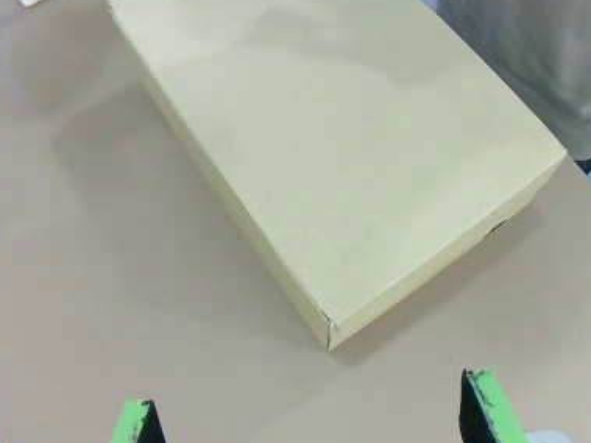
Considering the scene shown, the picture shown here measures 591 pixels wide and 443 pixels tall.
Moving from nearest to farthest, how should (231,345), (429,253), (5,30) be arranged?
1. (429,253)
2. (231,345)
3. (5,30)

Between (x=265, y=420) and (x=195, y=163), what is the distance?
0.24m

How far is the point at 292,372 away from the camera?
44.5 centimetres

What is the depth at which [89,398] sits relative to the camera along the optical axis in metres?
0.47

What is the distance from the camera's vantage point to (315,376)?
0.44 m

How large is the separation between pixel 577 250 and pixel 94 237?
1.416ft

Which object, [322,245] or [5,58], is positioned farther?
[5,58]

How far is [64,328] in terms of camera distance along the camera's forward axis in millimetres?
493

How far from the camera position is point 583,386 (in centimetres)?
39.7

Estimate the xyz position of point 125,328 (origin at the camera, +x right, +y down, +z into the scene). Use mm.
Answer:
(-150, 95, 482)

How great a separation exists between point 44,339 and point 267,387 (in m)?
0.22

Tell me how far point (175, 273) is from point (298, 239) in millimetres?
177

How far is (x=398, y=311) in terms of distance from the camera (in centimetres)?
44.5

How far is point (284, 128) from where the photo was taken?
37.9 centimetres

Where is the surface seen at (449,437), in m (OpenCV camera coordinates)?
(0.118, 0.166, 0.406)

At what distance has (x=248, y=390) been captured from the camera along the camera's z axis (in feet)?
1.46

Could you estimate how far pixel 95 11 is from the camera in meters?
0.61

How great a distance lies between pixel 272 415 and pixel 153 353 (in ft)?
0.38

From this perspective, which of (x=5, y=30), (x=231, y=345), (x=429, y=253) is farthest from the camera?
(x=5, y=30)

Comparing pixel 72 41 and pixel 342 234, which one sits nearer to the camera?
pixel 342 234

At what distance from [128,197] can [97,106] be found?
0.386 ft

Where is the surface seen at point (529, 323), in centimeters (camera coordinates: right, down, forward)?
(18.5, 8.2, 42.2)
